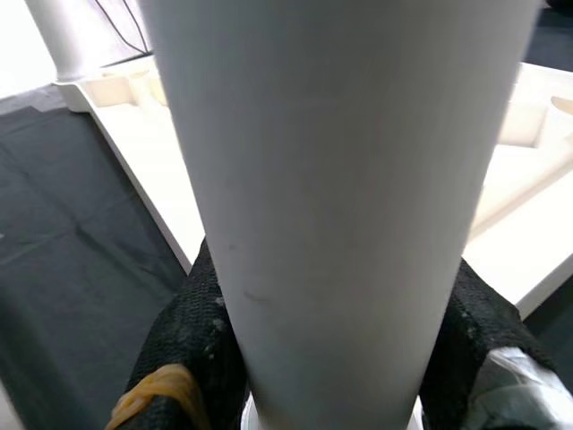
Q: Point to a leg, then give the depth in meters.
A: (x=348, y=178), 0.046 m
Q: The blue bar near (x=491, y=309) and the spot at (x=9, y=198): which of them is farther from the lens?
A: No blue bar visible
